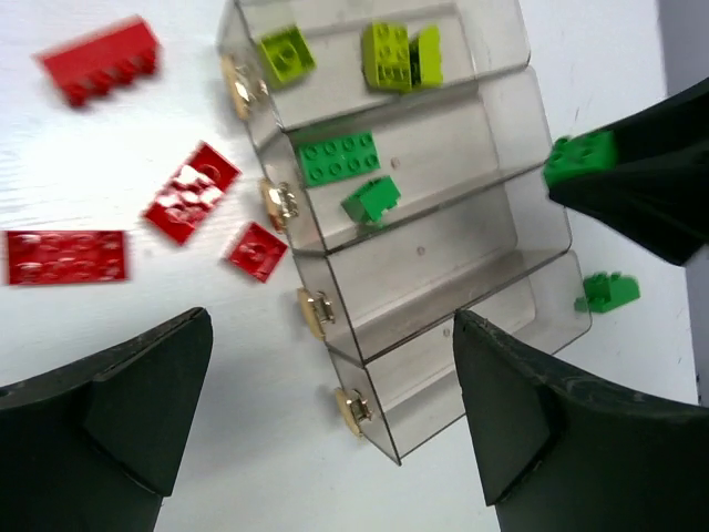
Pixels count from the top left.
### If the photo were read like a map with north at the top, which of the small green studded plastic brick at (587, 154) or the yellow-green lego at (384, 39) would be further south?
The small green studded plastic brick.

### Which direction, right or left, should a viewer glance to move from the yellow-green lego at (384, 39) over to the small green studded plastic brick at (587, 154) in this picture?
Right.

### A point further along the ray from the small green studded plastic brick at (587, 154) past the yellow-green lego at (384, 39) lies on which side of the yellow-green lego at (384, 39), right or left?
Left.

